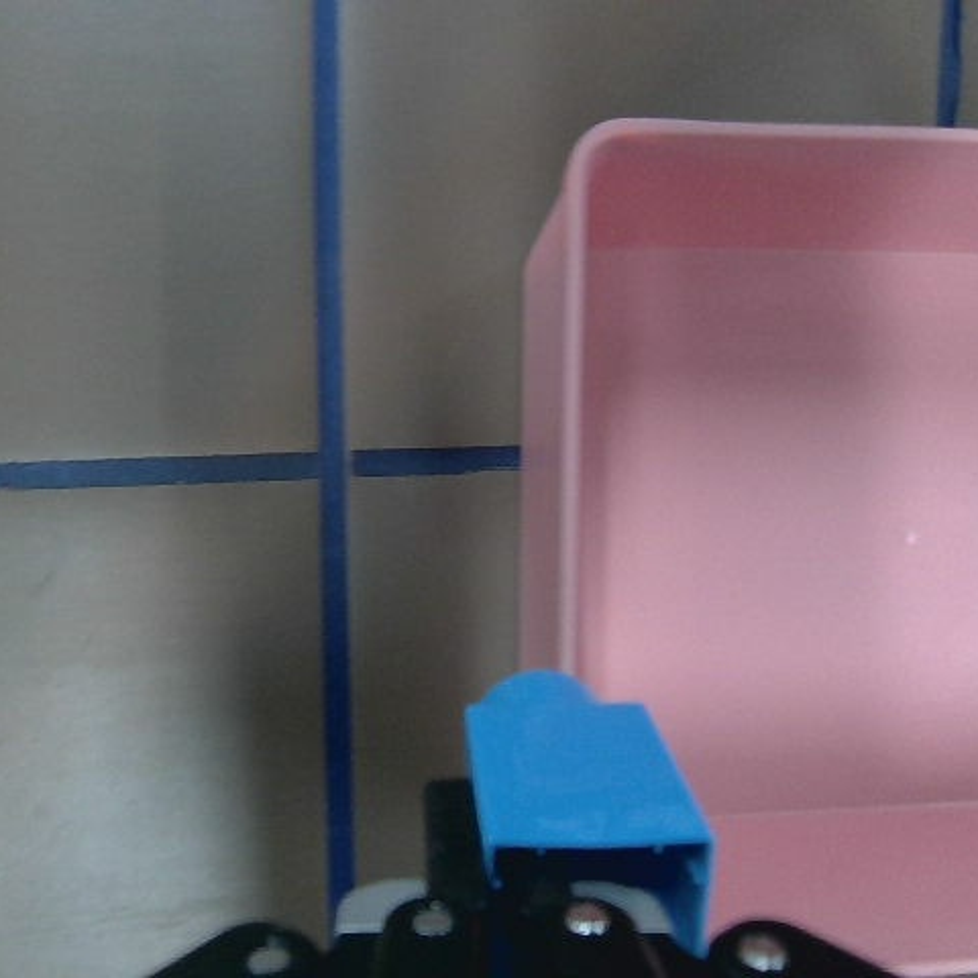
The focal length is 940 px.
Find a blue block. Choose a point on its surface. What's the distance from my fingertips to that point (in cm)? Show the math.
Where the fingertips would meet: pixel (494, 831), depth ≈ 16.0 cm
Blue block: pixel (581, 785), depth ≈ 13.0 cm
Forward = object depth - fingertip depth = 13.0 - 16.0 = -3.0 cm
Right of the fingertips ≈ 1.0 cm
Down from the fingertips ≈ -1.7 cm
Total distance = √(forward² + right² + down²) = √((-3.0)² + 1.0² + (-1.7)²) = 3.6 cm
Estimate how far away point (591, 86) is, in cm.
36.5
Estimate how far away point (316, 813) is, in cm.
36.2
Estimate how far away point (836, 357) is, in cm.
37.5
